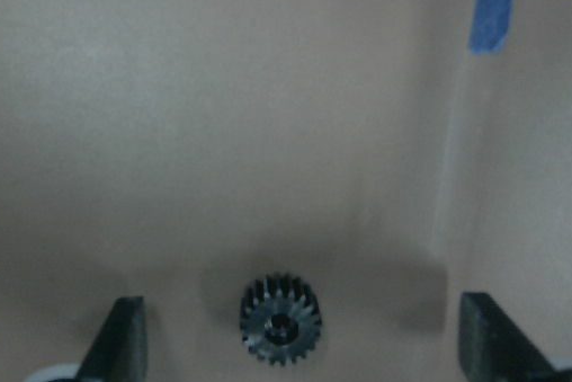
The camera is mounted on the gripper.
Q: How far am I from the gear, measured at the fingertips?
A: 21mm
